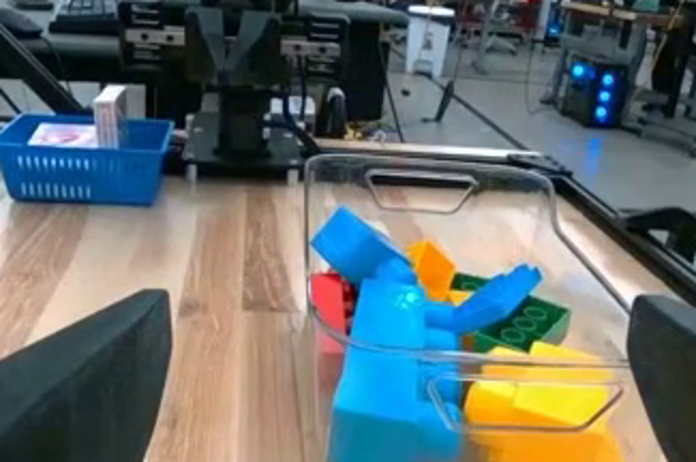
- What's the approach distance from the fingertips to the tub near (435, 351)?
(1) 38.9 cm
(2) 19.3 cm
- (2)
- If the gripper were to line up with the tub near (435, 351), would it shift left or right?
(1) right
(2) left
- (1)
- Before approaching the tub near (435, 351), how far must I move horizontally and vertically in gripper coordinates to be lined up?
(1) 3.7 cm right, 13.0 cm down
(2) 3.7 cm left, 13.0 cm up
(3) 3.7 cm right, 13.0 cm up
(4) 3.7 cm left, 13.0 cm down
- (1)
